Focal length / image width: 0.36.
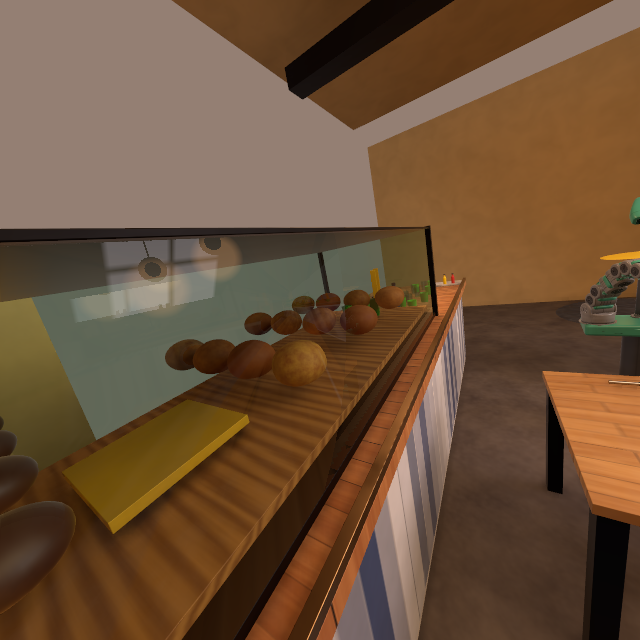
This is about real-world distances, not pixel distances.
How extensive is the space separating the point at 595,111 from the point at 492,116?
1.43m

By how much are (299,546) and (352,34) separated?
3.42 meters

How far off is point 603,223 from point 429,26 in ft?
13.96

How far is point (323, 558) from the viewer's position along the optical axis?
0.53m

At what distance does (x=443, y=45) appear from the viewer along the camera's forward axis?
316.6 cm

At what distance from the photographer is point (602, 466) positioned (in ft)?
2.90

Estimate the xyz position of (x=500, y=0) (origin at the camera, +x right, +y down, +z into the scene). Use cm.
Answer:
(190.1, -336.5, 269.1)

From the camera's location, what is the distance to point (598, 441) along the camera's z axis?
3.221ft

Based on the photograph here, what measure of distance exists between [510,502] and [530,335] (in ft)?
9.98

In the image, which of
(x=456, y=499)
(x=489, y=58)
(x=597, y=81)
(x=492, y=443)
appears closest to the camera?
(x=456, y=499)

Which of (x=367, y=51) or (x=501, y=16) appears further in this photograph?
(x=501, y=16)

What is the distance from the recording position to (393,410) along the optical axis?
3.142 feet

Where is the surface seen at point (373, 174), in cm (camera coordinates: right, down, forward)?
(126.9, -345.1, 606.0)

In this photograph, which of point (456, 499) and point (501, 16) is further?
point (501, 16)

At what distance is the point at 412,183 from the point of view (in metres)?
5.69

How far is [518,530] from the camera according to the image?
56.04 inches

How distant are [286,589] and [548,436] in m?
1.75

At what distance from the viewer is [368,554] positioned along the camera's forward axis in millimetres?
716

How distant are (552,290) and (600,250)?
901 mm

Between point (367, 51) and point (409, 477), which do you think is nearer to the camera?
point (409, 477)

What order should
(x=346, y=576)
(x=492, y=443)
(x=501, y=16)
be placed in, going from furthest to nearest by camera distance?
(x=501, y=16)
(x=492, y=443)
(x=346, y=576)

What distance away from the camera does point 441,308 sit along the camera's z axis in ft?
7.13

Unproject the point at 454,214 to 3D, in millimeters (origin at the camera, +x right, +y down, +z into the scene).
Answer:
(2868, -2249, 5448)
